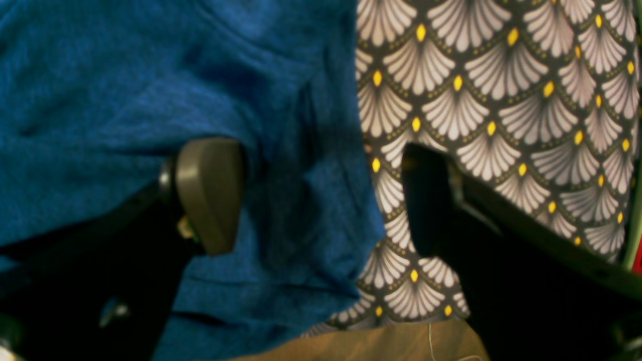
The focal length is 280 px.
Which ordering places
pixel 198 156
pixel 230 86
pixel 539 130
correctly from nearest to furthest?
pixel 198 156, pixel 230 86, pixel 539 130

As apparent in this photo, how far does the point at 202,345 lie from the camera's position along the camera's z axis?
109mm

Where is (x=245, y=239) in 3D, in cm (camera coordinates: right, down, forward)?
(-3.0, 2.4, 11.0)

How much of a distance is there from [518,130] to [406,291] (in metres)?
0.099

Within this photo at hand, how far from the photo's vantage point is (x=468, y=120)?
0.432 feet

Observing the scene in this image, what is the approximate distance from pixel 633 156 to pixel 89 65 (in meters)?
0.251

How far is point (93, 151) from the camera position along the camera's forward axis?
0.289 ft

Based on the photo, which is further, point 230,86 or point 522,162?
point 522,162

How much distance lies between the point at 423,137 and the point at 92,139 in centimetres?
13.1

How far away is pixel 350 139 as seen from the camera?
0.392 ft

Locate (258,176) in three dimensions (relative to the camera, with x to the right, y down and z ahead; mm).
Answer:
(-26, -2, 114)

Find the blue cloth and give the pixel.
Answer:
(150, 100)

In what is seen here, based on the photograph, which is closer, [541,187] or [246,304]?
[246,304]

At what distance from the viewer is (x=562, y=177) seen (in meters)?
0.141

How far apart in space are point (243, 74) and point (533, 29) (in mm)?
128

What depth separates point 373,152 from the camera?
0.130 metres

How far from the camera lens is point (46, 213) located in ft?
0.299

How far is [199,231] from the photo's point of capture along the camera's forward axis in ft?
0.243
